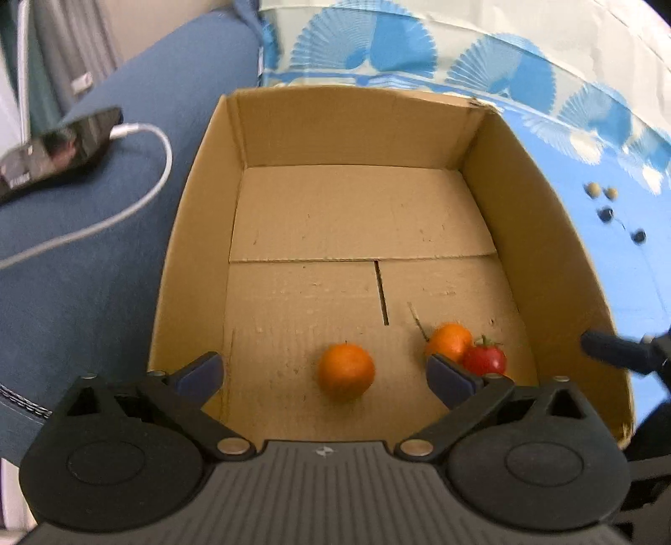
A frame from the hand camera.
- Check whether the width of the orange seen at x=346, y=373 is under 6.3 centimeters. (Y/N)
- Y
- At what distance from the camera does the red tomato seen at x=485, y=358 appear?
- Estimated at 18.9 centimeters.
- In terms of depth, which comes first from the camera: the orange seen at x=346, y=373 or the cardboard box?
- It looks like the orange is nearer.
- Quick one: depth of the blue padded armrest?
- It's 14.0 centimeters away.
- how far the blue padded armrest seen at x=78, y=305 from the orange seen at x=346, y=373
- 17.7 centimeters or so.
